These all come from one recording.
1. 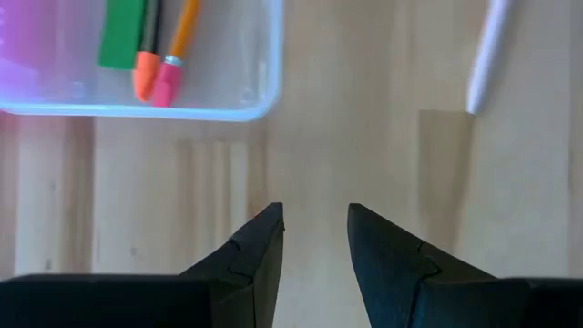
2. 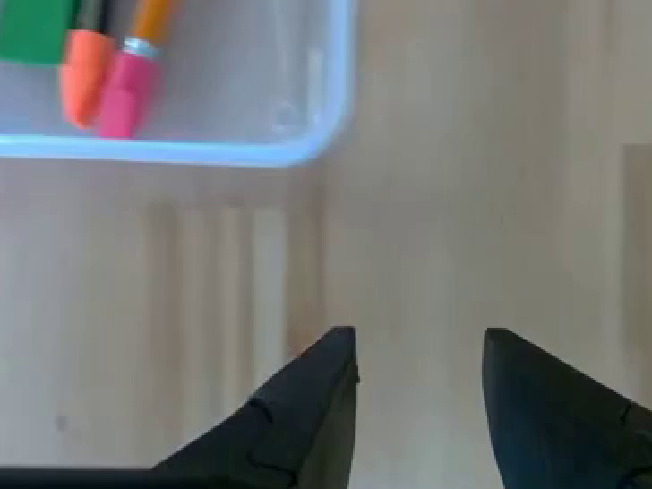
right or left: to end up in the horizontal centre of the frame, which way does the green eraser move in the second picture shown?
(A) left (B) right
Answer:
B
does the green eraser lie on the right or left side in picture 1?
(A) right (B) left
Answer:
B
